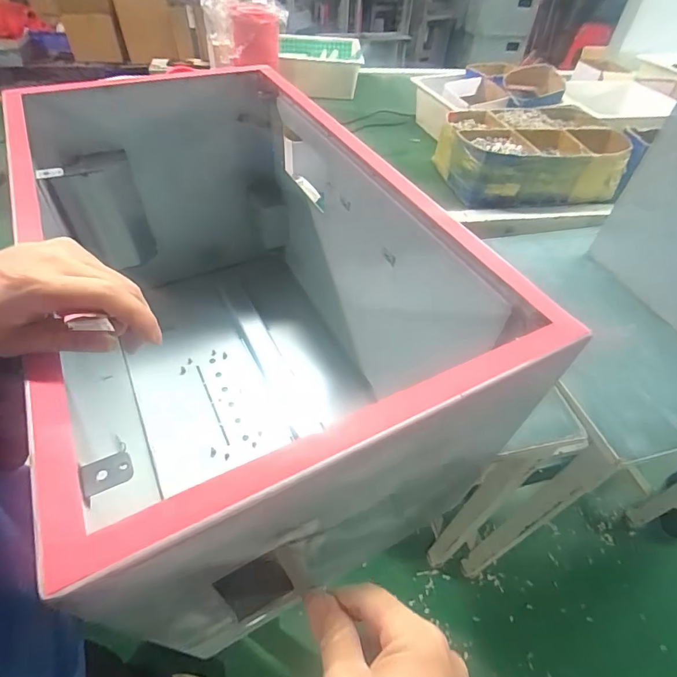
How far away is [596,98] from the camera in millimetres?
1320

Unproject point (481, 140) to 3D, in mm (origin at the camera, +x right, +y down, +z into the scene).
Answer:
(321, -444, 919)

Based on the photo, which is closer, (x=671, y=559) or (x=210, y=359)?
(x=210, y=359)

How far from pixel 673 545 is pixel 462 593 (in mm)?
645

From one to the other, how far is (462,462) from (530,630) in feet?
3.31

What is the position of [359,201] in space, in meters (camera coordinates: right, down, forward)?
(0.023, -0.148, 0.442)

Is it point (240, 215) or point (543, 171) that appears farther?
point (543, 171)

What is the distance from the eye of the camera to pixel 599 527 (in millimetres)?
1193

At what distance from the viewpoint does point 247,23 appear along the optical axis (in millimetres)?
1065

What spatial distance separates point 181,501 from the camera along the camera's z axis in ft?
0.57

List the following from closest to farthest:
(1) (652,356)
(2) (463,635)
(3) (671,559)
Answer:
(1) (652,356) < (2) (463,635) < (3) (671,559)

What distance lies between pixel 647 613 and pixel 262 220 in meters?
1.32

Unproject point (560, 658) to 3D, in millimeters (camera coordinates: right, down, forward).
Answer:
(530, 762, 978)

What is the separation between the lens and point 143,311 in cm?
22.3

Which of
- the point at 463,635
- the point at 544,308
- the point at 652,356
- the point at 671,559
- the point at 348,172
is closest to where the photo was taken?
the point at 544,308

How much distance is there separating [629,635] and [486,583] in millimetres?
341

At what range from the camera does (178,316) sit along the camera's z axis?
0.65 metres

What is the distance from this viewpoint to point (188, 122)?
56.8cm

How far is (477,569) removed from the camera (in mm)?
1026

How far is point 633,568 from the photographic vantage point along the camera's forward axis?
3.619 feet

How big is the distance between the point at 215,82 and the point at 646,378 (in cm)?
74.9

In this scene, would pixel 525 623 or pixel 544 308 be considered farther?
pixel 525 623

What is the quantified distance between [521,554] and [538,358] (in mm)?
1151
